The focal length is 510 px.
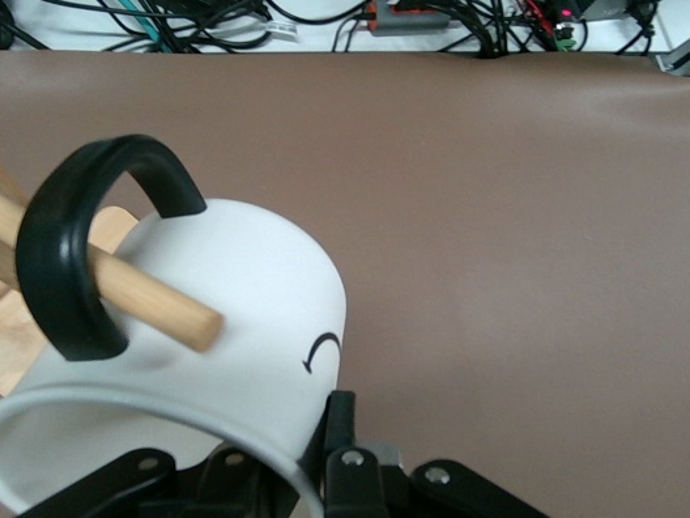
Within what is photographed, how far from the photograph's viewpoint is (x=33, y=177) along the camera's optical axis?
1.418 ft

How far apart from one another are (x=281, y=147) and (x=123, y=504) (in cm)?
42.7

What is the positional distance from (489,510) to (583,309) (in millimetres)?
488

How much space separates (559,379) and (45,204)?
1.641ft

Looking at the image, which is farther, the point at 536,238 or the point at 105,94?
the point at 536,238

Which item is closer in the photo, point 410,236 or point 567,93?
point 410,236

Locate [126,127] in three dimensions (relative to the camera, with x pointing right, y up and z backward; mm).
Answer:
(-202, 121, -464)

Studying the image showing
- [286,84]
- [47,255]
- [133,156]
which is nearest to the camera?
[47,255]

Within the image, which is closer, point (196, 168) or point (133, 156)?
point (133, 156)

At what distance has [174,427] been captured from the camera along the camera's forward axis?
7.22 inches

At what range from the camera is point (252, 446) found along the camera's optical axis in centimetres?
11.8

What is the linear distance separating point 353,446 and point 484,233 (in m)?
0.434

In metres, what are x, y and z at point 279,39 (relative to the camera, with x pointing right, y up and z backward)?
(-0.070, 0.234, -0.533)

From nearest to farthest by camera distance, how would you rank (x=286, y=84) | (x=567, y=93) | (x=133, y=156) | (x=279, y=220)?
1. (x=133, y=156)
2. (x=279, y=220)
3. (x=286, y=84)
4. (x=567, y=93)

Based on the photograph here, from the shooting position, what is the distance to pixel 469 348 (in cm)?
48.9

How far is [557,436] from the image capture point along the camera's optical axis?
1.596 ft

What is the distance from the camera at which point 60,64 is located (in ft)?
1.513

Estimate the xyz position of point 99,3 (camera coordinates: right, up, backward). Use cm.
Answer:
(-24.2, 25.2, -49.2)

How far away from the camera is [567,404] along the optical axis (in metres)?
0.498

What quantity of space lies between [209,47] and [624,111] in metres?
0.502

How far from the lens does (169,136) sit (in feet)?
1.547

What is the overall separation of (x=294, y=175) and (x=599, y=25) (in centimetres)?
48.2

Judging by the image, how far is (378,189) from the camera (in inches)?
20.11
